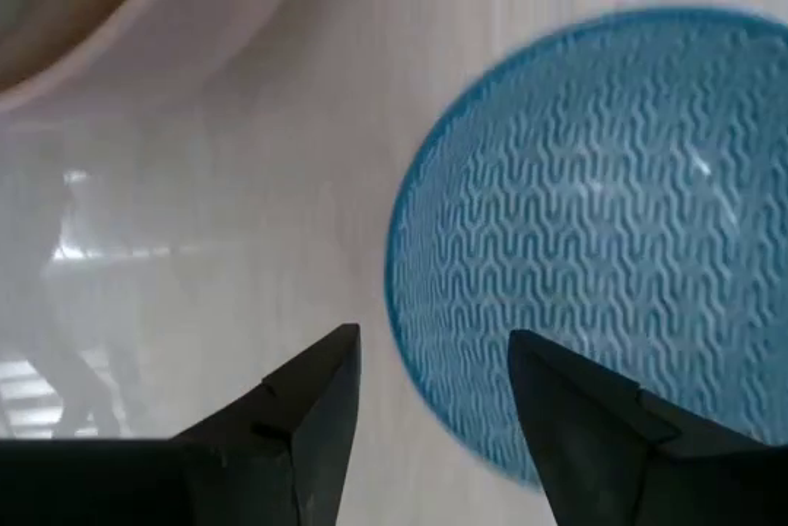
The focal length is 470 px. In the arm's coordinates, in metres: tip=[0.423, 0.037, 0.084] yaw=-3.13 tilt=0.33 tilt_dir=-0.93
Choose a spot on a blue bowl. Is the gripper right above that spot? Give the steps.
Blue bowl: pixel (663, 119)
Where the gripper would land: (457, 292)
Offset right in the picture ≈ 0.072 m
Offset up in the picture ≈ 0.064 m
Picture right, in the arm's axes = (cos(yaw), sin(yaw)) = (cos(-3.13), sin(-3.13)) = (-1.000, -0.012)
Picture up, in the arm's axes = (-sin(yaw), cos(yaw)) = (0.012, -1.000)
Move = offset right · picture right + offset up · picture up = 0.072 · (-1.000, -0.012) + 0.064 · (0.012, -1.000) = (-0.071, -0.065) m
Goal = tip + move = (0.423, 0.037) + (-0.071, -0.065) = (0.352, -0.028) m
Length of the move = √((-0.071)² + (-0.065)²) = 0.096 m
Lined up (within 0.02 m)? 0.096 ≥ 0.02, so no
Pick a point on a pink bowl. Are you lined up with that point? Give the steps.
Pink bowl: pixel (164, 43)
Where the gripper would land: (457, 292)
Offset right in the picture ≈ -0.123 m
Offset up in the picture ≈ 0.102 m
Picture right, in the arm's axes = (cos(yaw), sin(yaw)) = (cos(-3.13), sin(-3.13)) = (-1.000, -0.012)
Picture up, in the arm's axes = (-sin(yaw), cos(yaw)) = (0.012, -1.000)
Move = offset right · picture right + offset up · picture up = -0.123 · (-1.000, -0.012) + 0.102 · (0.012, -1.000) = (0.124, -0.101) m
Goal = tip + move = (0.423, 0.037) + (0.124, -0.101) = (0.547, -0.064) m
Length of the move = √(0.124² + (-0.101)²) = 0.160 m
Lined up (within 0.02 m)? 0.160 ≥ 0.02, so no
